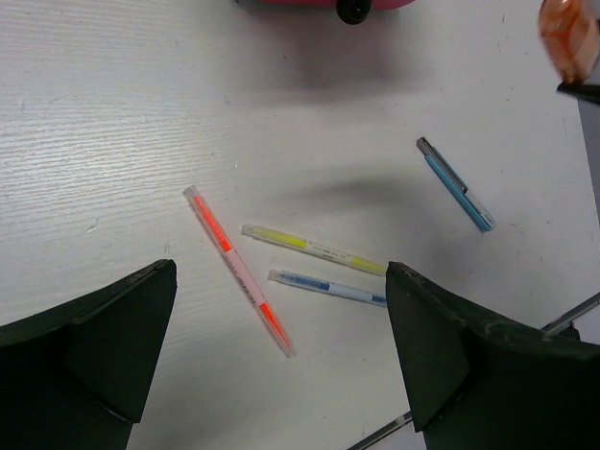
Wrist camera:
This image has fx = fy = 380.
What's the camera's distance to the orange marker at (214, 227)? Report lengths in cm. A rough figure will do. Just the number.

27

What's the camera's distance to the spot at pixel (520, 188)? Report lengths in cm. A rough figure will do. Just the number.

49

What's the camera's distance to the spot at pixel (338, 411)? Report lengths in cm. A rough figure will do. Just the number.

32

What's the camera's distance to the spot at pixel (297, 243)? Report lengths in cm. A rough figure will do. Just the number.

31

